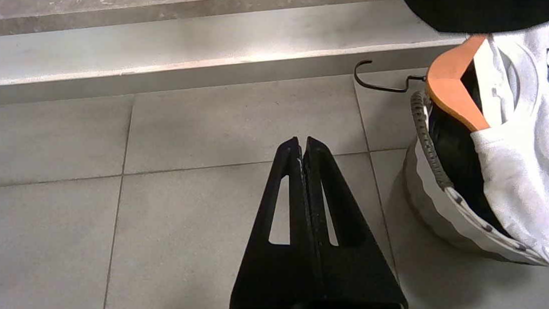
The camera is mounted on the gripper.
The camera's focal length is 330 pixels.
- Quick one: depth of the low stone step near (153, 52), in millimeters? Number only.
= 765
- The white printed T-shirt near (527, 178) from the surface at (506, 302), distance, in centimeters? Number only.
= 35.9
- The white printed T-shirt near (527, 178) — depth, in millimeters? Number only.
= 398
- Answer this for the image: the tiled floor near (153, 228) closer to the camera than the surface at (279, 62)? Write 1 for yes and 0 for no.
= 1
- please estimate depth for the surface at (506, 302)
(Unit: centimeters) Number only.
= 61.3
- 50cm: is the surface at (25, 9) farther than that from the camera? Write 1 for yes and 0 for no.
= 1
